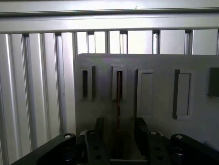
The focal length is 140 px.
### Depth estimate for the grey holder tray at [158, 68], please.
approximately 6.6 in

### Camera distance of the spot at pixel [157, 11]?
approximately 6.7 in

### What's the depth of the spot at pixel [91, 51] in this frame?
approximately 6.8 in

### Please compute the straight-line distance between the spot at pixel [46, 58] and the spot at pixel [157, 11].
approximately 5.7 in

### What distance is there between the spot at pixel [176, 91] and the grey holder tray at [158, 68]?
approximately 1.3 in

